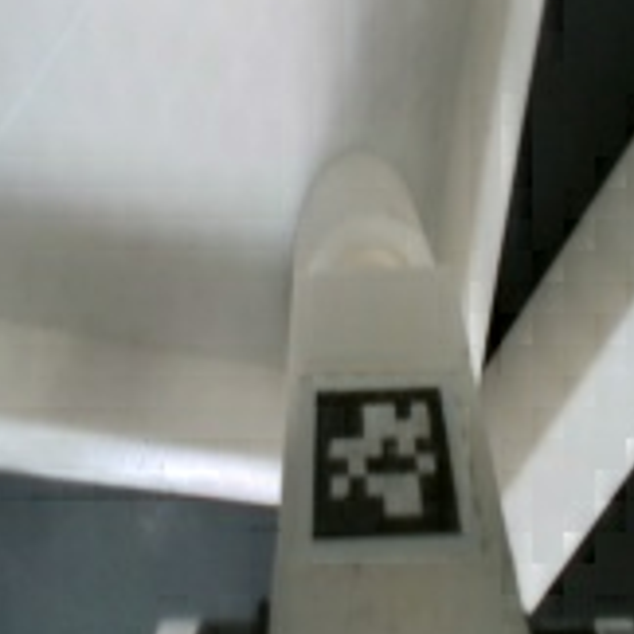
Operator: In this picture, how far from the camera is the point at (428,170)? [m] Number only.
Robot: 0.154
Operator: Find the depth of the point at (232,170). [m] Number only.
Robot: 0.152
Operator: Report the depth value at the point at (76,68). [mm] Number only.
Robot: 145
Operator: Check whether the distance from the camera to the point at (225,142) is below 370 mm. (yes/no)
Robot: Yes.
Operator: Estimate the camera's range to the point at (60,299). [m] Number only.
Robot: 0.158
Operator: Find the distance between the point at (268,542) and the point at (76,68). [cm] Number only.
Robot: 8.6
